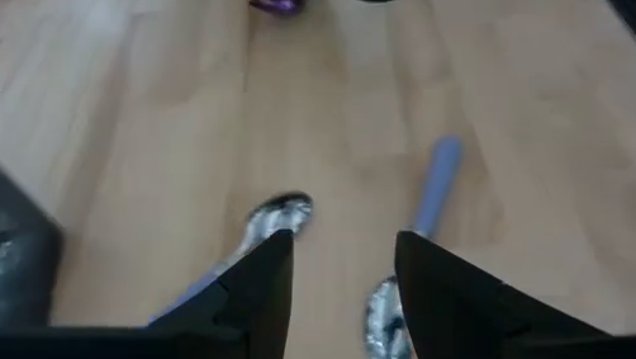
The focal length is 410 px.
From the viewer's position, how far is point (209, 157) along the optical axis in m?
0.330

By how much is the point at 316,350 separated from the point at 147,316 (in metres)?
0.112

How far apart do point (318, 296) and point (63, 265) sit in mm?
187

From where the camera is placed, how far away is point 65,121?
0.379 metres

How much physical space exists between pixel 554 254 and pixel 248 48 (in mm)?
313

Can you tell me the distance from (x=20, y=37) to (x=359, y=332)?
0.509 m

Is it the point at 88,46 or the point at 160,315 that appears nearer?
the point at 160,315

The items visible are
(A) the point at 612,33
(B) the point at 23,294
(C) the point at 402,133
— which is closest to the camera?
(B) the point at 23,294

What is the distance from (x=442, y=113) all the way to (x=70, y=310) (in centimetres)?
30.3

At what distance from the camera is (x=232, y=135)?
1.115 feet

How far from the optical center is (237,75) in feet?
1.254

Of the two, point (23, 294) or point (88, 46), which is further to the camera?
point (88, 46)

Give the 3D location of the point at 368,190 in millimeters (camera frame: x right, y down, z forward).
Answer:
(35, 8, 292)

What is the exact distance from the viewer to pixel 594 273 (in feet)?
0.790

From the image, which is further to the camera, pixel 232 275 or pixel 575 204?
pixel 575 204

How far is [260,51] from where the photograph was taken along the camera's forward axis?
0.397 m

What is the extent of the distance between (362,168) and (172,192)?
0.480 ft

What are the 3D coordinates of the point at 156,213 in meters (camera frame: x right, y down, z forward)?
(-0.121, 0.026, 0.306)

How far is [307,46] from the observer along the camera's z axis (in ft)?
1.286

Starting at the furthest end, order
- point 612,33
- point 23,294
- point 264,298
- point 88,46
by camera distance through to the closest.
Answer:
point 88,46 > point 612,33 > point 23,294 > point 264,298

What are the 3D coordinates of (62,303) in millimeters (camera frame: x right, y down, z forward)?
(-173, 84, 273)

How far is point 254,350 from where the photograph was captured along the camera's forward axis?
0.062 m

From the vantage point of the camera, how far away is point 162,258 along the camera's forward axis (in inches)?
11.17
